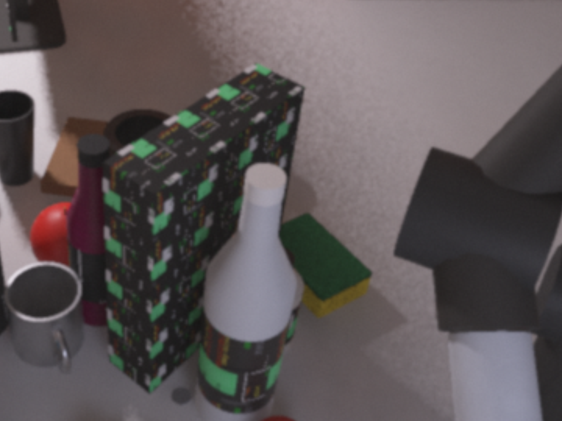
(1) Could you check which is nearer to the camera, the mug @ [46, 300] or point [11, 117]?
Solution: The mug @ [46, 300].
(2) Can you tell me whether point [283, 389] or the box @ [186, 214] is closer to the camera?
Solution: The box @ [186, 214].
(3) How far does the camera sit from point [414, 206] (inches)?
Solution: 20.6 inches.
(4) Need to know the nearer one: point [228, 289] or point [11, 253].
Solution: Point [228, 289].
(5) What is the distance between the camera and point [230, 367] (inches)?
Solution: 27.5 inches.
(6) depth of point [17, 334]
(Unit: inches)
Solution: 30.2 inches.
